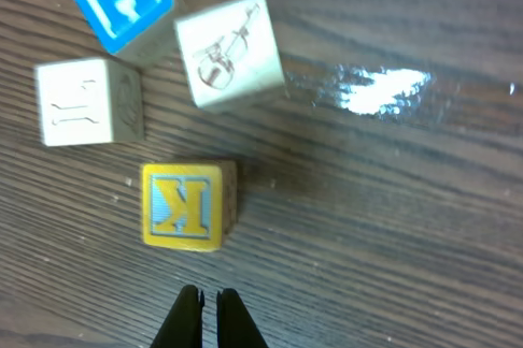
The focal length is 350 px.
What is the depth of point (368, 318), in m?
0.144
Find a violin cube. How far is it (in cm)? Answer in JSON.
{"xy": [227, 44], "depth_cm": 11.4}
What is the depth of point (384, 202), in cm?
13.7
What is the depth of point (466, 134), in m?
0.129
